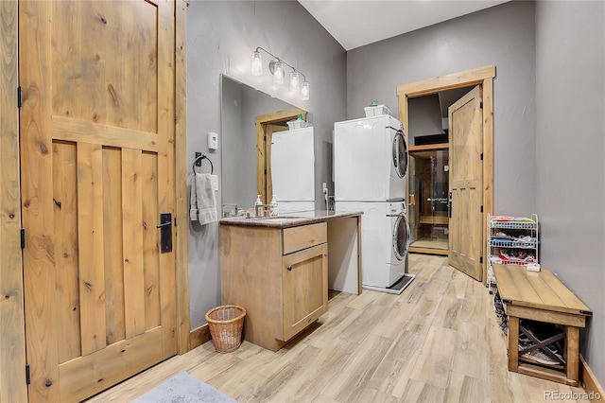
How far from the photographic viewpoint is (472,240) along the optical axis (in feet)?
11.7

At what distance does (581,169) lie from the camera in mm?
1708

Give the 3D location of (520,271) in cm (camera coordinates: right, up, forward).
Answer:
(169, -55, 226)

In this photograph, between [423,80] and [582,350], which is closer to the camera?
[582,350]

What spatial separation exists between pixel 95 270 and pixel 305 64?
281cm

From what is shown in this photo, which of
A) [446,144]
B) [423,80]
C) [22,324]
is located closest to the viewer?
[22,324]

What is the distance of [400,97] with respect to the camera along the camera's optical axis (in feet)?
12.6

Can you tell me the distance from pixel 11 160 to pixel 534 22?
4518 millimetres

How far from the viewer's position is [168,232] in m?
1.85

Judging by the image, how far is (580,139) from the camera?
1738 millimetres

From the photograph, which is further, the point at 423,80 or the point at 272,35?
the point at 423,80

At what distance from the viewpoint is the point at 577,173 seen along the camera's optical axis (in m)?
1.78

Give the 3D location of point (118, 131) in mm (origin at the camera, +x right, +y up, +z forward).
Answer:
(-1021, 386, 1618)

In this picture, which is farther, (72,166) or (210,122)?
(210,122)

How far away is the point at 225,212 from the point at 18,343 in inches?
49.8

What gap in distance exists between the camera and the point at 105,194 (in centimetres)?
158

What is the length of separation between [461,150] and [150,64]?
12.0 ft

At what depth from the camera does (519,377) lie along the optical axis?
5.30 feet

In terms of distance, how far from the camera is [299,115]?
3115 millimetres

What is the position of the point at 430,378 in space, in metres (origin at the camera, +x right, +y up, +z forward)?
(0.71, -0.99, 1.62)

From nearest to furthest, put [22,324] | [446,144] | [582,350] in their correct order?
[22,324], [582,350], [446,144]

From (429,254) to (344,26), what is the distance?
3.80m

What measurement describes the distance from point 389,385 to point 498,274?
1240 millimetres
